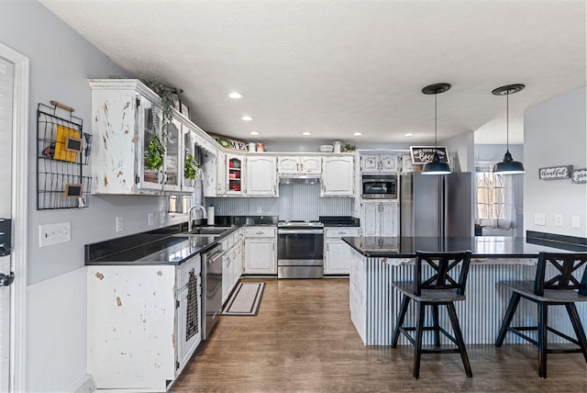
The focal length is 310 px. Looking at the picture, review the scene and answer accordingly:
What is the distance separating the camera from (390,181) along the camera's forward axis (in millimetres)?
5223

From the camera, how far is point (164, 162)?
254 centimetres

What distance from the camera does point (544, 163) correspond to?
338 cm

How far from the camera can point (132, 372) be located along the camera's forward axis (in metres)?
2.07

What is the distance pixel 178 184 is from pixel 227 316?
1583mm

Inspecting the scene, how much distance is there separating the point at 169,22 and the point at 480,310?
3380 mm

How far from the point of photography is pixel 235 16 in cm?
179

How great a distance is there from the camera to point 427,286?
2.36 m

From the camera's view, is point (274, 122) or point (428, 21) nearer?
point (428, 21)

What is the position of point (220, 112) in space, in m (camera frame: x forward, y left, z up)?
(3.76, 0.89, 1.02)

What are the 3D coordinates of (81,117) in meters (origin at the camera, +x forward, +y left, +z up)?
(2.05, 1.41, 0.53)

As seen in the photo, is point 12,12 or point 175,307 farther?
point 175,307

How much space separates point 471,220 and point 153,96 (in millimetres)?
4695

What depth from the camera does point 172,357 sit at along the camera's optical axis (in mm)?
2082

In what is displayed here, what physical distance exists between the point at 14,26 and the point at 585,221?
4.50 metres

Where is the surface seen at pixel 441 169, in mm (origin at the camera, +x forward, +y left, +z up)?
(3162, -1519, 277)

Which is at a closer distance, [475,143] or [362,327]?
[362,327]

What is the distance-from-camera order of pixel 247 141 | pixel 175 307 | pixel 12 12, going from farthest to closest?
pixel 247 141 → pixel 175 307 → pixel 12 12

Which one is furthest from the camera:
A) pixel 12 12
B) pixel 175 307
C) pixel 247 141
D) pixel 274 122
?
pixel 247 141

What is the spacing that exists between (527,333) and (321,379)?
205cm

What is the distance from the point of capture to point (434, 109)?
3.62 m

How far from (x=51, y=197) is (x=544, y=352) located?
3.49m

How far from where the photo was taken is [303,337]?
2.92 metres
